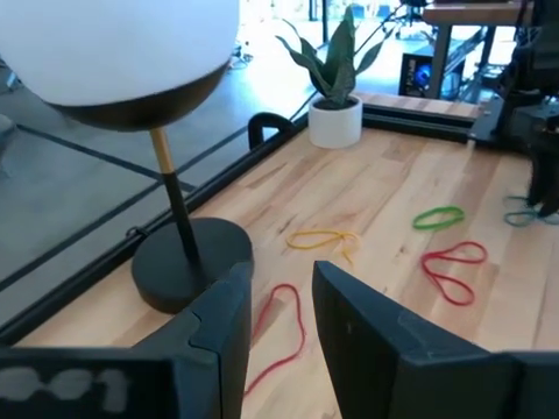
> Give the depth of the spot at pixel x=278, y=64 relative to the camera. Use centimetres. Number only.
435.9
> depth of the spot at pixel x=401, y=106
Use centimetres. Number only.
84.6
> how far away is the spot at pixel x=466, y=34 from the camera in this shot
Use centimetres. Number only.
250.9
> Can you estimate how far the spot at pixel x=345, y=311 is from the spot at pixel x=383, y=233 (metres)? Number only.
0.453
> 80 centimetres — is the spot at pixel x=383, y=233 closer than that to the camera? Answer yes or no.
Yes
